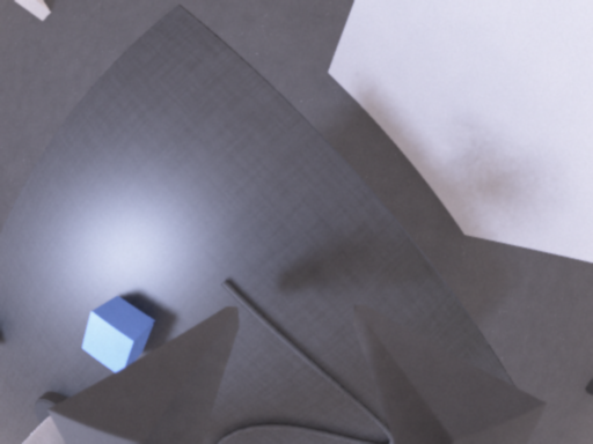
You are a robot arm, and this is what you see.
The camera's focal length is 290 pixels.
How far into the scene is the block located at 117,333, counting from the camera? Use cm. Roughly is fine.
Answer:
Looks like 16 cm.
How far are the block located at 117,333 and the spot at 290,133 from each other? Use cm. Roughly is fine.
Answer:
Estimated: 18 cm.
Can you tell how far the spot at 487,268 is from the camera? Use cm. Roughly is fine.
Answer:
It's about 85 cm away.
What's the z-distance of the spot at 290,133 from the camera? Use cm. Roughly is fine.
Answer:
The camera is 19 cm from the spot at 290,133.
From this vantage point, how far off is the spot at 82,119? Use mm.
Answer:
Around 179 mm.
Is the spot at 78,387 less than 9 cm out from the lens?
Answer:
no
